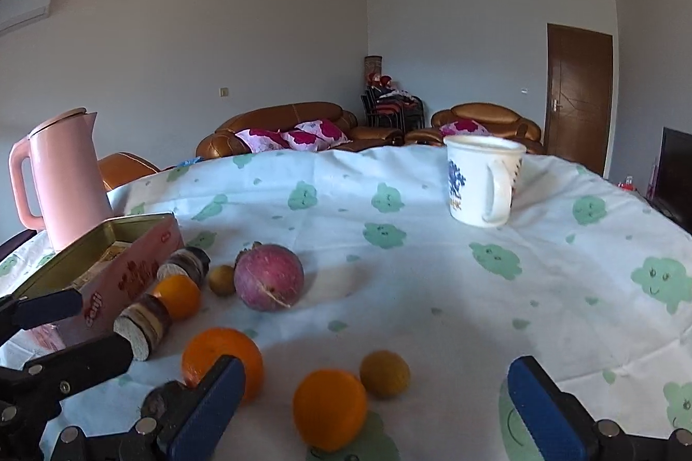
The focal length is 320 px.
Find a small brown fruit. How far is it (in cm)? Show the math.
Position in the image: (385, 373)
Edges: (374, 351), (396, 396)
Span in the image = √((396 − 374)² + (396 − 351)²) = 50 px
Physical span ≈ 2.7 cm
Depth = focal length × physical span / span in the image = 320 × 2.7 / 50 = 17.3 cm
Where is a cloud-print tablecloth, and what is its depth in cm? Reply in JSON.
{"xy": [526, 282], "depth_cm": 25.4}
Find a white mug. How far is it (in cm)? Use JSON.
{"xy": [480, 186], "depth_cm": 33.0}
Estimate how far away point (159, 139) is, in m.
2.074
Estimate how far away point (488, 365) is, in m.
0.180
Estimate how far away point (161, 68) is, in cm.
183.0
